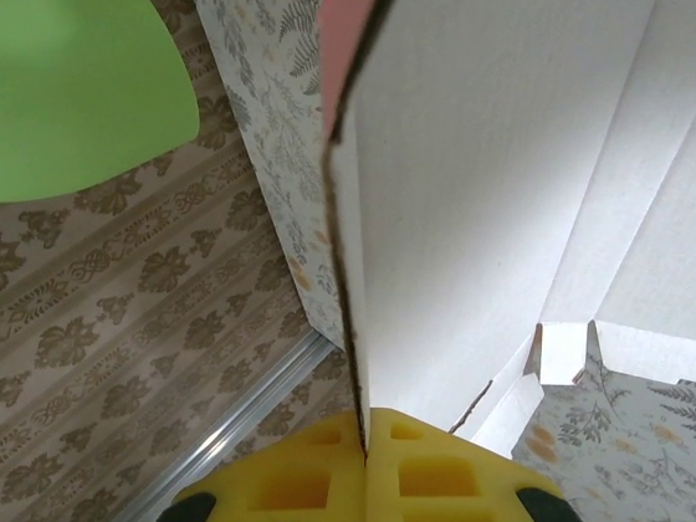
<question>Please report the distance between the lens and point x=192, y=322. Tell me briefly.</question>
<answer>Approximately 695 mm.</answer>
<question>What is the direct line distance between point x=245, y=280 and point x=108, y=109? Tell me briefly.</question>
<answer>565 mm or so.</answer>
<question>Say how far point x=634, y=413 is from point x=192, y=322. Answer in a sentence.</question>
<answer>That's roughly 549 mm.</answer>
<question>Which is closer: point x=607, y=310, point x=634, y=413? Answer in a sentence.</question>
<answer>That's point x=607, y=310.</answer>
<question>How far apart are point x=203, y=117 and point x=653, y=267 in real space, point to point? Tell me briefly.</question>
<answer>About 484 mm.</answer>
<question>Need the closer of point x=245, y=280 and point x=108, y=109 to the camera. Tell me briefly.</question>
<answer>point x=108, y=109</answer>
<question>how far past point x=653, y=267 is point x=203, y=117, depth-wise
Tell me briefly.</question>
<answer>Estimated 343 mm.</answer>
